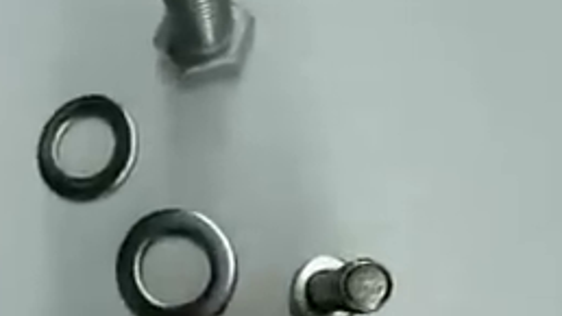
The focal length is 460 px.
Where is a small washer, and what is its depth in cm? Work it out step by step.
Pixel: (192, 227)
Opposite edges: (116, 270), (236, 270)
Size in the image = 236 - 116 = 120 px
Physical size: about 3.7 cm
Distance = focal length * physical size / size in the image = 460 * 3.7 / 120 = 14.2 cm
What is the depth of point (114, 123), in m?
0.149
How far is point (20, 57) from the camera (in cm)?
16.0
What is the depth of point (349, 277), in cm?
7.7
